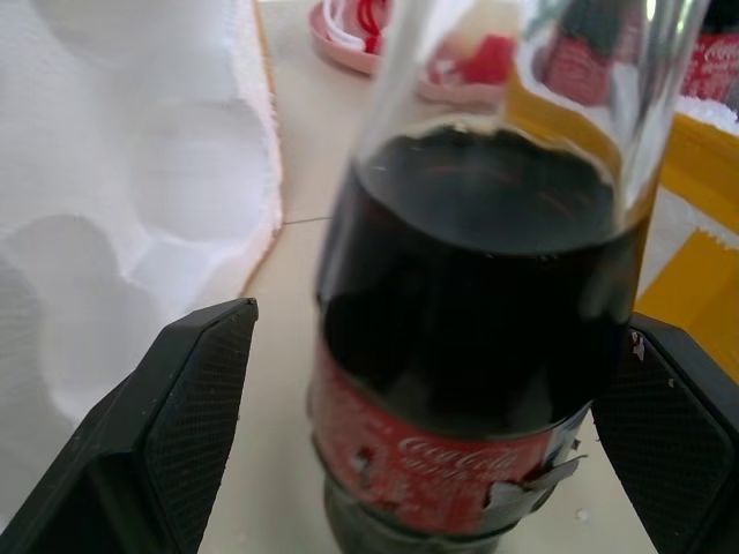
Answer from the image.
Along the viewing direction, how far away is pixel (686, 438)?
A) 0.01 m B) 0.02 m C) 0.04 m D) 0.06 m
D
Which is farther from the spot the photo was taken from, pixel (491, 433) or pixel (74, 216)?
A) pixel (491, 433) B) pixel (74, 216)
B
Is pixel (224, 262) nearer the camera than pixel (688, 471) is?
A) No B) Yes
A
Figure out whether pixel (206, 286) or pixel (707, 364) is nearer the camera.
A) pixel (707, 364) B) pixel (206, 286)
A
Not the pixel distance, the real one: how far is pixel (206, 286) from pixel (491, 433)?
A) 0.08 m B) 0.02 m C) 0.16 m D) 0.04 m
C
